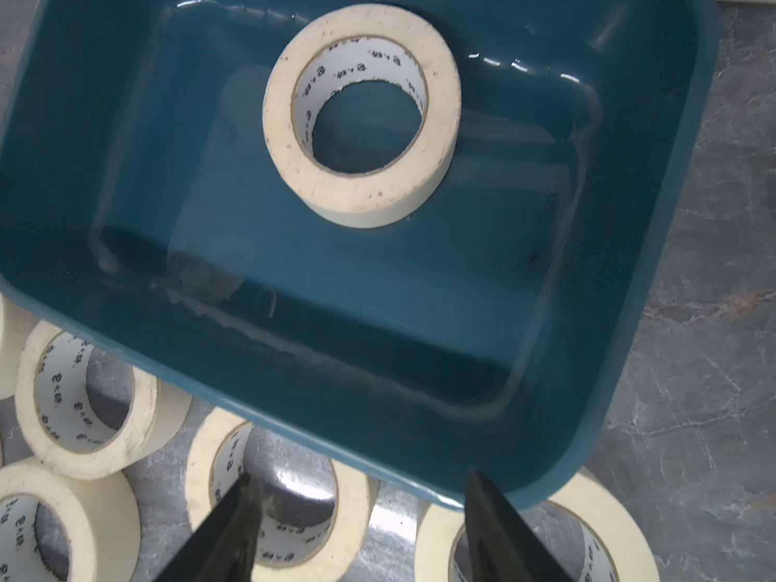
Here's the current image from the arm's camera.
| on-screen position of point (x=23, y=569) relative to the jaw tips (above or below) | below |
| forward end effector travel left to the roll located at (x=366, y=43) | 18 centimetres |
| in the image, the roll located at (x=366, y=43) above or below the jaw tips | above |
